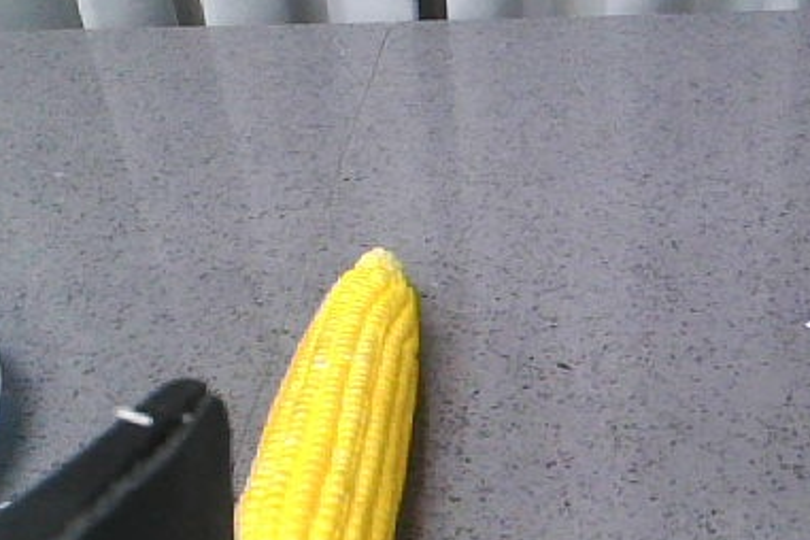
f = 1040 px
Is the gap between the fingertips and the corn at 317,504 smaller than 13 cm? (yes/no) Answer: no
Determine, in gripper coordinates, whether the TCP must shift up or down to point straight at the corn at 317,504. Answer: down
